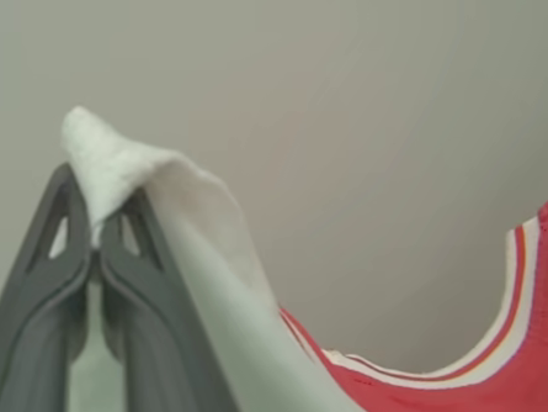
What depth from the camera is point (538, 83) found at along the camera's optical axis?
1.459ft

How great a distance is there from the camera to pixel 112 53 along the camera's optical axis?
0.28 meters

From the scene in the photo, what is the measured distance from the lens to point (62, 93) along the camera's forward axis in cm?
27.0

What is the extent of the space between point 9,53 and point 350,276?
0.740ft

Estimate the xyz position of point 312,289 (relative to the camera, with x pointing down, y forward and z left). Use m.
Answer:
(0.045, 0.357, -0.018)

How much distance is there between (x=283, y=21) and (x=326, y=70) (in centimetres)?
3.6

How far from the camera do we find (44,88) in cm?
26.5

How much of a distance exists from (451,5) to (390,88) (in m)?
0.06

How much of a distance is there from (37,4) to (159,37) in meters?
0.06

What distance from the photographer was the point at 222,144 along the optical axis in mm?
313

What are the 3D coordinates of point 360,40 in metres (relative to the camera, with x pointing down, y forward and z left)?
(-0.088, 0.340, -0.044)

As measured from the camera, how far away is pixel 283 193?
33.4 cm

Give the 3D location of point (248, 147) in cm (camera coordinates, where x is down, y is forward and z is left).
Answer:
(-3.0, 31.9, 1.3)

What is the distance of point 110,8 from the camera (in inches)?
10.72

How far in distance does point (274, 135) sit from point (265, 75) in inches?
1.22

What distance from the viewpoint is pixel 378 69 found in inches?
13.80

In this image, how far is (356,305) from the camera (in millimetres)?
383

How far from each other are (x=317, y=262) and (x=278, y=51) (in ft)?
0.38
